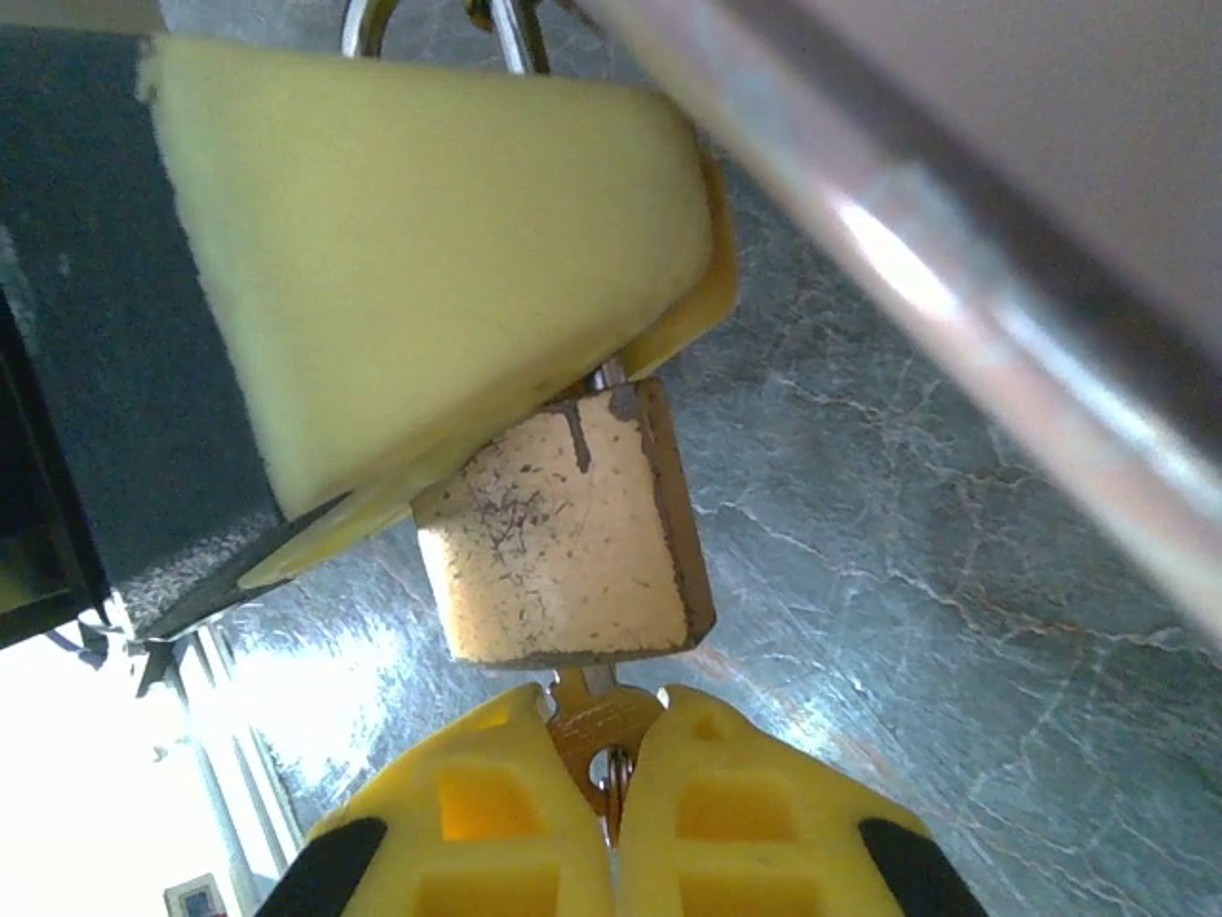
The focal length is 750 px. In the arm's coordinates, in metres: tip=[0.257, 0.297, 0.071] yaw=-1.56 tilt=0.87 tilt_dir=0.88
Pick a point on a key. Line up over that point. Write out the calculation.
Key: pixel (596, 723)
Going straight down, the gripper lands at: (819, 662)
Gap right in the picture ≈ 0.006 m, ignoring height (the point only appears left of the landing spot because of the viewpoint)
Gap up in the picture ≈ 0.005 m, ignoring height (the point only appears below the landing spot because of the viewpoint)
Picture right, in the arm's axes = (cos(yaw), sin(yaw)) = (cos(-1.56), sin(-1.56)) = (0.011, -1.000)
Picture up, in the arm's axes = (-sin(yaw), cos(yaw)) = (1.000, 0.011)
Move = gap right * picture right + gap up * picture up = 0.006 * (0.011, -1.000) + 0.005 * (1.000, 0.011) = (0.005, -0.006) m
Target = tip + move = (0.257, 0.297) + (0.005, -0.006) = (0.262, 0.291) m
Distance to move = sqrt(0.005^2 + (-0.006)^2) = 0.008 m
Lined up before moving (within 0.02 m)? 0.008 < 0.02, so yes
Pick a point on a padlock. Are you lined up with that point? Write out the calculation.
Padlock: pixel (558, 545)
Going straight down, the gripper lands at: (819, 662)
Gap right in the picture ≈ 0.011 m, ignoring height (the point only appears left of the landing spot because of the viewpoint)
Gap up in the picture ≈ 0.025 m
Picture right, in the arm's axes = (cos(yaw), sin(yaw)) = (cos(-1.56), sin(-1.56)) = (0.011, -1.000)
Picture up, in the arm's axes = (-sin(yaw), cos(yaw)) = (1.000, 0.011)
Move = gap right * picture right + gap up * picture up = 0.011 * (0.011, -1.000) + 0.025 * (1.000, 0.011) = (0.025, -0.011) m
Target = tip + move = (0.257, 0.297) + (0.025, -0.011) = (0.282, 0.286) m
Distance to move = sqrt(0.025^2 + (-0.011)^2) = 0.027 m
Lined up (within 0.02 m)? 0.027 >= 0.02, so no
